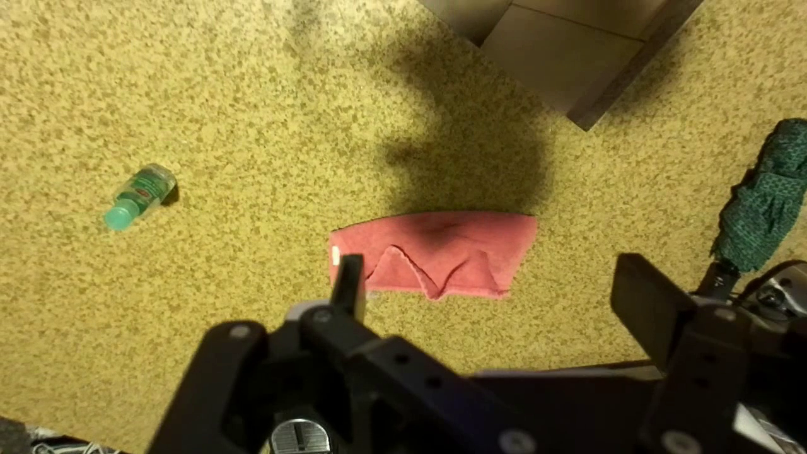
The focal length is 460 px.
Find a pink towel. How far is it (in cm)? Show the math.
Pixel: (453, 229)
Edge pixels: (329, 257), (525, 253)
Span in the image = √((525 − 329)² + (257 − 253)²) = 196 px
Actual span ≈ 26.3 cm
Depth = focal length × actual span / span in the image = 460 × 26.3 / 196 = 61.7 cm
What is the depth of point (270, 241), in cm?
60.2
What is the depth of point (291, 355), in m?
0.110
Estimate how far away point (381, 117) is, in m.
0.539
